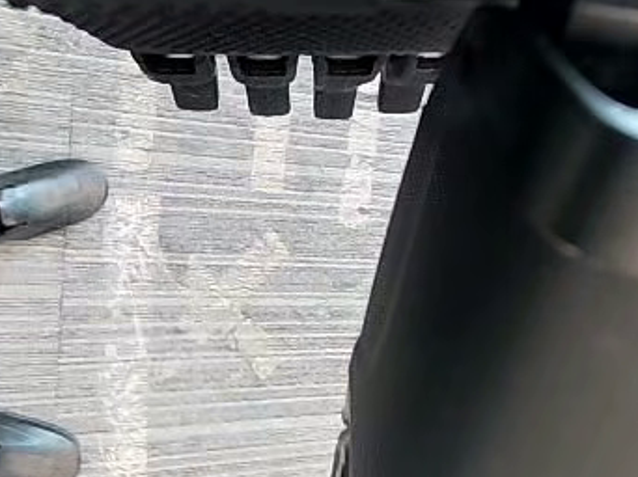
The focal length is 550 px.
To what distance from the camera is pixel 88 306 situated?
0.592m

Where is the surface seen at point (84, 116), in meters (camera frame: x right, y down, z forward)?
(-0.244, -0.128, 0.564)

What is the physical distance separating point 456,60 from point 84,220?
0.576 m

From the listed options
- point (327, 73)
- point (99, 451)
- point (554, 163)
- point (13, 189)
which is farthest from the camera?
point (99, 451)

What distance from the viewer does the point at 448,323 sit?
0.190 ft

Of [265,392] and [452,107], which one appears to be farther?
[265,392]

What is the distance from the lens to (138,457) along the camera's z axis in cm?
63.7

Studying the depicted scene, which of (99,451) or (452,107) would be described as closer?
(452,107)

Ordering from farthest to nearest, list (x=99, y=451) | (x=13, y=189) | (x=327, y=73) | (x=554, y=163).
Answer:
(x=99, y=451) > (x=13, y=189) > (x=327, y=73) > (x=554, y=163)

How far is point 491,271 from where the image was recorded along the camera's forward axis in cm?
5.3

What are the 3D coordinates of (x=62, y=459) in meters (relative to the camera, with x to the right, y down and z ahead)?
(-0.272, 0.233, 0.597)

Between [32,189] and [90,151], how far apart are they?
0.231 feet

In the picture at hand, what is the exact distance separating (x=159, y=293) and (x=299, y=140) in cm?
24.1

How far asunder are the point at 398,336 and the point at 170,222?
1.895 feet

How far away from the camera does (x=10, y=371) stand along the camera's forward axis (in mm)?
569

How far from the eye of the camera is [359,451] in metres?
0.076

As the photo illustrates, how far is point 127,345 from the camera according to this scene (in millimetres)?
615

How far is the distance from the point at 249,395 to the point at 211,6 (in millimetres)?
662

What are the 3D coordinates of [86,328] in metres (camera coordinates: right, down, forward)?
(-0.249, 0.096, 0.594)

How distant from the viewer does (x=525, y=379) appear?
0.054 metres

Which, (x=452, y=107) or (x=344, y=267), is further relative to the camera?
(x=344, y=267)

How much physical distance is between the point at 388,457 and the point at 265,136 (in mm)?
600

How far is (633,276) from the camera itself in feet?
0.152
